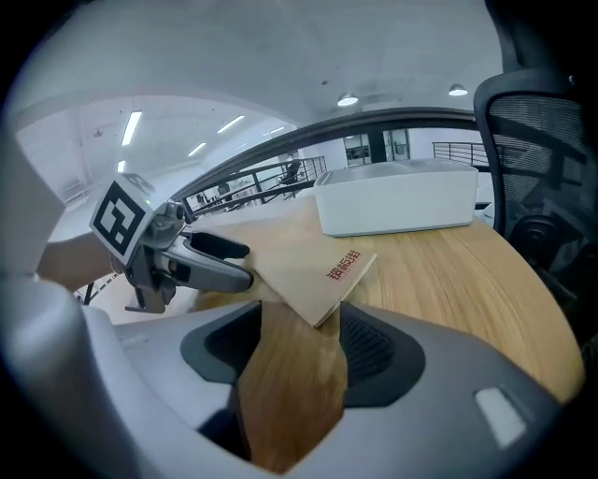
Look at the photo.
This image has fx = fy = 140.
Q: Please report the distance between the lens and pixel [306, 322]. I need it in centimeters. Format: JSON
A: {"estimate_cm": 11.2}
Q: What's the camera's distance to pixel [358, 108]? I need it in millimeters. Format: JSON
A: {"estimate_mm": 4044}
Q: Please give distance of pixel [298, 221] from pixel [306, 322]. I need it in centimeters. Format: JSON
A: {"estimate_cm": 23.4}
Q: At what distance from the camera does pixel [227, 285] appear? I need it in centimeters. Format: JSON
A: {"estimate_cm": 13.6}
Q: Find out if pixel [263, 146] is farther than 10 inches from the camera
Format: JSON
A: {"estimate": true}
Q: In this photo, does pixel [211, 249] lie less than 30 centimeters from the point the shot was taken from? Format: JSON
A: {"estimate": true}
